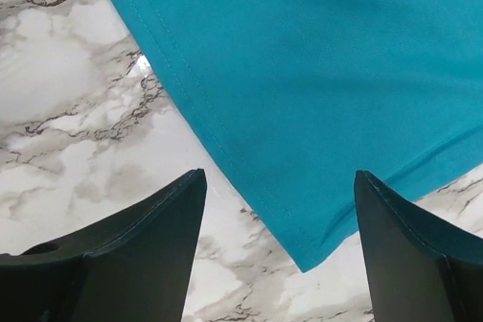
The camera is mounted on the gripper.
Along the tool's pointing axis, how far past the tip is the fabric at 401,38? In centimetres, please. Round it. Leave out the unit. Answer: 9
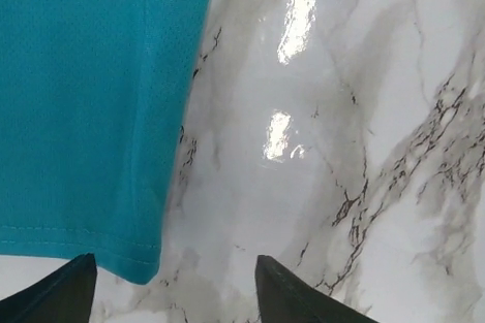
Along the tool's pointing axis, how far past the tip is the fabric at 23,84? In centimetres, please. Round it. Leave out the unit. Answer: 4
